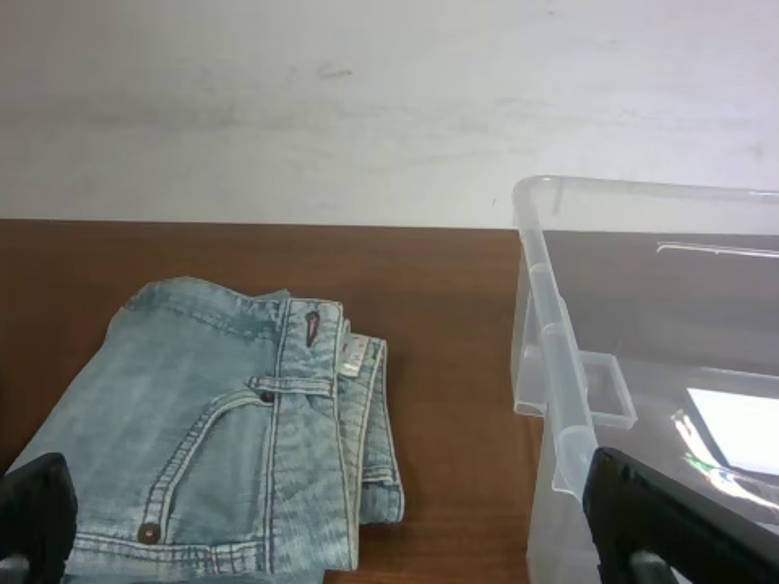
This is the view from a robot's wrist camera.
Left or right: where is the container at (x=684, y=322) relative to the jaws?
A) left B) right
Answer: B
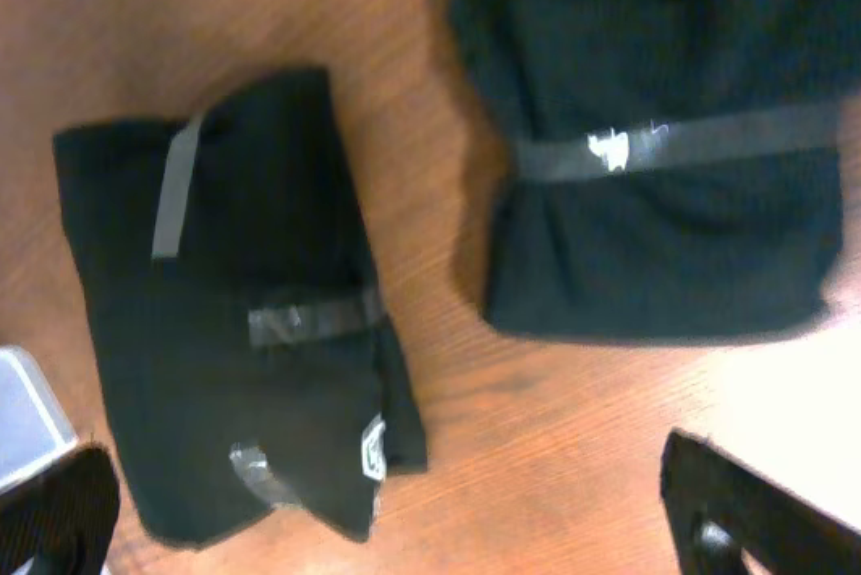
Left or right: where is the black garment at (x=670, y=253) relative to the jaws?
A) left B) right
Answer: B
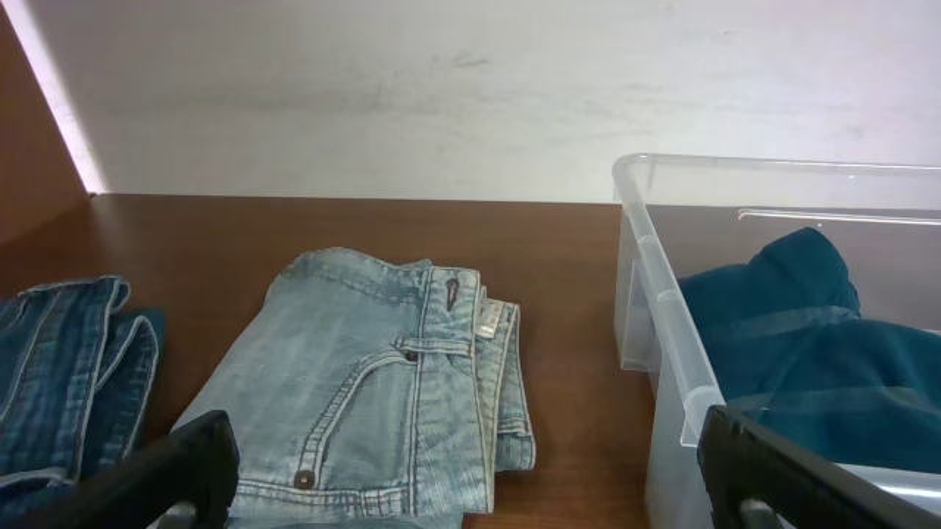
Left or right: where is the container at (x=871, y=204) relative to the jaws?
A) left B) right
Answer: B
